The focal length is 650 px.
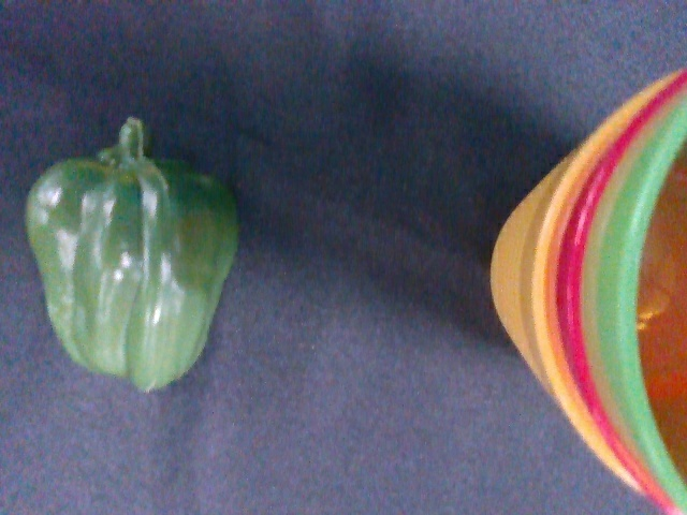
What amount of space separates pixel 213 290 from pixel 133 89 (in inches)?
2.72

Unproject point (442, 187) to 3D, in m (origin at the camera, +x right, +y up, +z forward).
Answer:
(0.028, 0.021, 0.187)

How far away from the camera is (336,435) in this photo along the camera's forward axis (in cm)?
18.9

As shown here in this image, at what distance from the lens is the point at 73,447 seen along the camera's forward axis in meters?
0.19

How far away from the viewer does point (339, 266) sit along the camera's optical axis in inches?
7.40

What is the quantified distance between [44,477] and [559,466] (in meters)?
0.15

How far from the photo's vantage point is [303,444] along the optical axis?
0.620 feet

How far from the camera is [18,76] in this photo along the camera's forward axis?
18.9cm

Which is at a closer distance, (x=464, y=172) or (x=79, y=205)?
(x=79, y=205)

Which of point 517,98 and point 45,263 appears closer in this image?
point 45,263

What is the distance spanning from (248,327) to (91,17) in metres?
0.10

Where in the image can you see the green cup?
(623, 291)

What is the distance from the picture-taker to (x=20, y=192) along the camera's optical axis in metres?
0.19

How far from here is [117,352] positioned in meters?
0.16

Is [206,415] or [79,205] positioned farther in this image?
[206,415]

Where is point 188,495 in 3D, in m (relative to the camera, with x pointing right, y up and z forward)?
(-0.045, -0.068, 0.190)

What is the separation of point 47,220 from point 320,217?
0.233 feet

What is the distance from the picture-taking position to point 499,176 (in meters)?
0.19

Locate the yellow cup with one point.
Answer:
[526,291]

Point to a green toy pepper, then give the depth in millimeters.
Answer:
(130, 283), 149 millimeters

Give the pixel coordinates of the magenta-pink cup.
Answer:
[569, 323]
